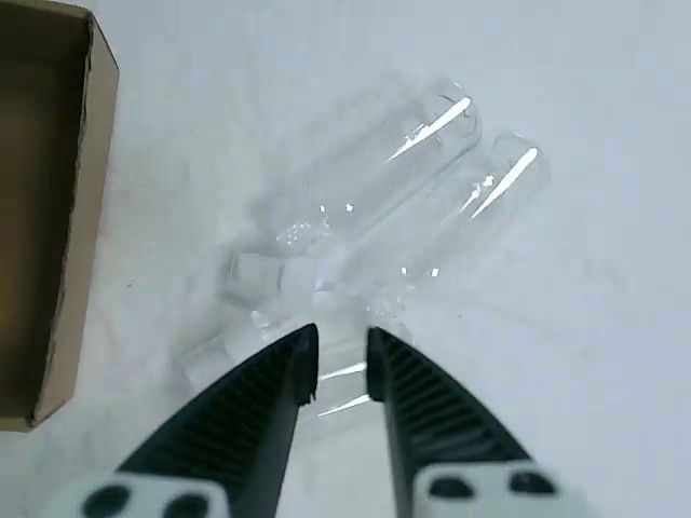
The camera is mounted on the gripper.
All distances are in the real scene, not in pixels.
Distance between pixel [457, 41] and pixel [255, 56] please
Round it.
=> about 0.12m
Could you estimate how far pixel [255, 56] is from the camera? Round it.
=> about 0.26m
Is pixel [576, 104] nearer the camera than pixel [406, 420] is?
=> no
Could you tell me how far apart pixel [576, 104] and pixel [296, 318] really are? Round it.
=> about 0.22m
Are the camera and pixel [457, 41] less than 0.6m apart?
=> yes
